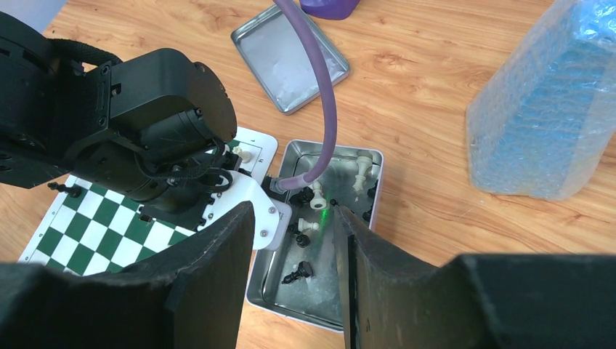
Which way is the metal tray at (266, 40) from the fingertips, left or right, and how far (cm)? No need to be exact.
6 centimetres left

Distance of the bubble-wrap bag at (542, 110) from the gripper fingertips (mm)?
Roughly 205 millimetres

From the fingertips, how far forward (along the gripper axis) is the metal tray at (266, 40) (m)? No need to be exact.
Roughly 0.40 metres

